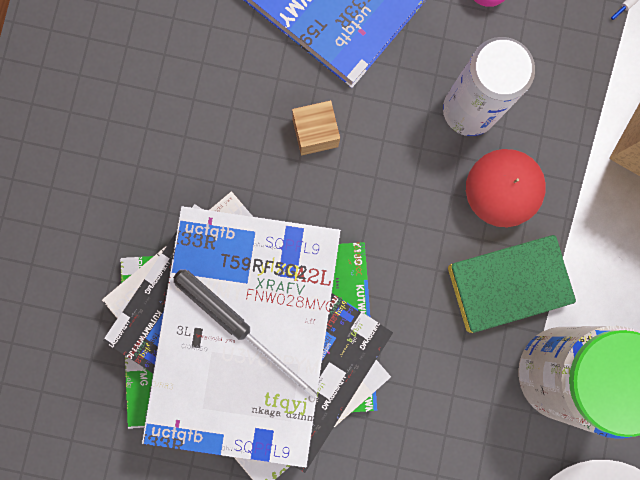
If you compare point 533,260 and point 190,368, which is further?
point 533,260

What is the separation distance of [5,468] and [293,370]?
0.288 metres

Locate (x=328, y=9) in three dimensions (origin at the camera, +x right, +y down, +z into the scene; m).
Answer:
(0.008, -0.219, 0.793)

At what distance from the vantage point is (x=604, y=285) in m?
0.792

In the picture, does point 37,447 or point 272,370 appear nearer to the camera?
point 272,370

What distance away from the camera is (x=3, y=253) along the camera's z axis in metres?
0.779

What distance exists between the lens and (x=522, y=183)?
73.4 cm

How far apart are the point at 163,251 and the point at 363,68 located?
253 mm

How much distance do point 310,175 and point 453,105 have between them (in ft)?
0.487

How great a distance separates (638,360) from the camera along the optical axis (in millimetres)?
633

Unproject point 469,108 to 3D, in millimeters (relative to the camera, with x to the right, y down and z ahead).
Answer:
(129, -114, 724)

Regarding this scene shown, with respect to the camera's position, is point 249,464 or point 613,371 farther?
point 249,464

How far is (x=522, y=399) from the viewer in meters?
0.779

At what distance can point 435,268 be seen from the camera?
31.09 inches

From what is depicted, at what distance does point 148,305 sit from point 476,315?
294 mm

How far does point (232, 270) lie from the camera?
0.702m

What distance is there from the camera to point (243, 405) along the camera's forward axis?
690mm
